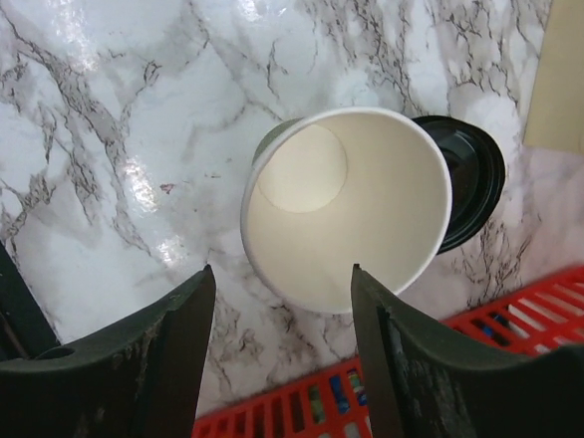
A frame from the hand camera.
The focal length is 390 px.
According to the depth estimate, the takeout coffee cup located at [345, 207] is 254 mm from the camera.
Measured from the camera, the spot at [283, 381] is 316 mm away.
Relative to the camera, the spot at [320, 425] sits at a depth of 254 mm.
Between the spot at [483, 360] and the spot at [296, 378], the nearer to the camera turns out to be the spot at [483, 360].
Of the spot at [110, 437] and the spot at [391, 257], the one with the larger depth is the spot at [391, 257].
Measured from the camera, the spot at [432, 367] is 60 mm away.
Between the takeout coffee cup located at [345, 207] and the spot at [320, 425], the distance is 145 mm.
